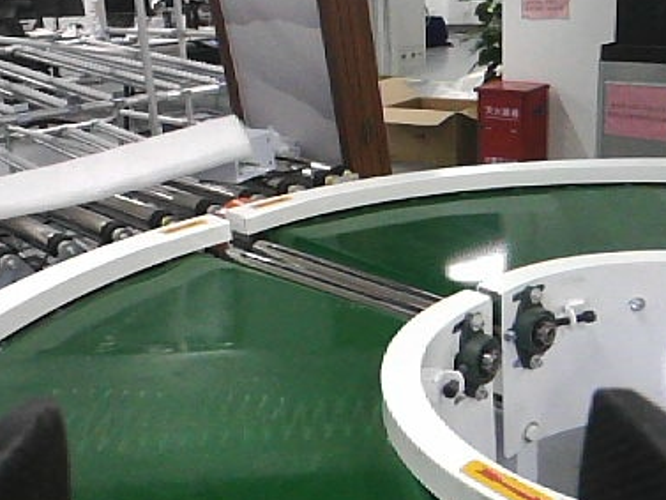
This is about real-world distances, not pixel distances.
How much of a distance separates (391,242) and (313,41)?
29.72 inches

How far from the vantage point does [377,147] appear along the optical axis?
2032 mm

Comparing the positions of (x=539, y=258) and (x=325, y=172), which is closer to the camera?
(x=539, y=258)

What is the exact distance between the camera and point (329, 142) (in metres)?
2.045

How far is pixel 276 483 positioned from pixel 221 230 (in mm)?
678

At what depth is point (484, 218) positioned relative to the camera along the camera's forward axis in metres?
1.458

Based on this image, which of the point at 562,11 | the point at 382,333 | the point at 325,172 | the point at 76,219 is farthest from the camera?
the point at 562,11

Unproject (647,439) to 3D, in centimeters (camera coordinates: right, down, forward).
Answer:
(3.8, 2.3, 10.5)

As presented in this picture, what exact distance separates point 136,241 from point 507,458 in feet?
2.024

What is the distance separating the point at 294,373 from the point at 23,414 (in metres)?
0.837

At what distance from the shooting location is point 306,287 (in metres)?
1.195

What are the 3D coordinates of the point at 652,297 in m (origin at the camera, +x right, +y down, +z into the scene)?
(0.404, 0.060, 1.107)

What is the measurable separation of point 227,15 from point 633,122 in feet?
6.245

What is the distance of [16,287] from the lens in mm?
1140

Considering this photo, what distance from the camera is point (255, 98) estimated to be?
2224 mm

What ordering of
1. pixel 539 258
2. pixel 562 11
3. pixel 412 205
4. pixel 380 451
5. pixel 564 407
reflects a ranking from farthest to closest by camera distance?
pixel 562 11 > pixel 412 205 > pixel 539 258 > pixel 564 407 > pixel 380 451

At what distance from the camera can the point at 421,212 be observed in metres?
1.499

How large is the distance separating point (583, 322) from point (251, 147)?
1008mm

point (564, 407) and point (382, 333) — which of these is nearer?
point (382, 333)

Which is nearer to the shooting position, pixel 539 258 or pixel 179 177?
pixel 539 258

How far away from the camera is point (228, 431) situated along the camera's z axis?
83.5 centimetres

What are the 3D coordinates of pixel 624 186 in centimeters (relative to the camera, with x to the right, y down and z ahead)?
(52.5, -11.5, 157.4)

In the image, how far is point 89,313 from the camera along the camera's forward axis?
114.3 centimetres
